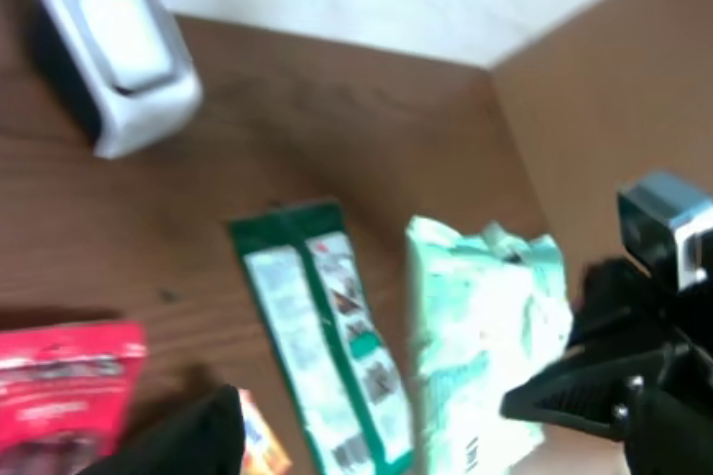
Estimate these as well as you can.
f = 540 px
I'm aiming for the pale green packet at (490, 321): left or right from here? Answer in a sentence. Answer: Pretty sure it's right.
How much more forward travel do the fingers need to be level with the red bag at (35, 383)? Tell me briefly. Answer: Approx. 0.177 metres.
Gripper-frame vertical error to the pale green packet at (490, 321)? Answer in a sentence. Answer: The gripper should go 0.064 metres down.
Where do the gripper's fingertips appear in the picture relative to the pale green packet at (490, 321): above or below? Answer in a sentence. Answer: The gripper's fingertips appear below the pale green packet at (490, 321) in the picture.
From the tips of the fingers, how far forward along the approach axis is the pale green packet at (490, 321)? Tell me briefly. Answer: 0.116 metres more.
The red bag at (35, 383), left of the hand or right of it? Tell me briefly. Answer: Left, as far as I can tell.
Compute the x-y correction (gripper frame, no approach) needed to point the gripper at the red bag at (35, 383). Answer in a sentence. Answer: You'd move 0.243 metres left and 0.158 metres down.
